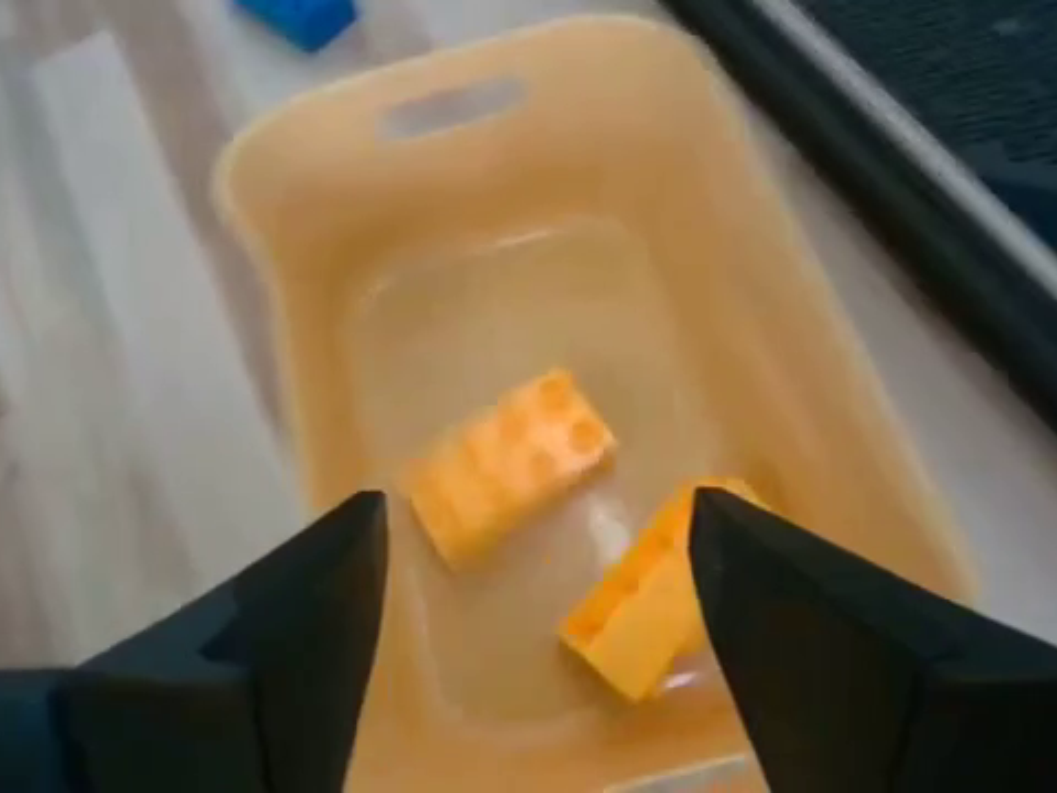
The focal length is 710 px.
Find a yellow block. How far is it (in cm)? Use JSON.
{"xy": [514, 459], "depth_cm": 22.0}
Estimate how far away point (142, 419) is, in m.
0.27
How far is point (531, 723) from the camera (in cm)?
20.8
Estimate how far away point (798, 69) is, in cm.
27.5
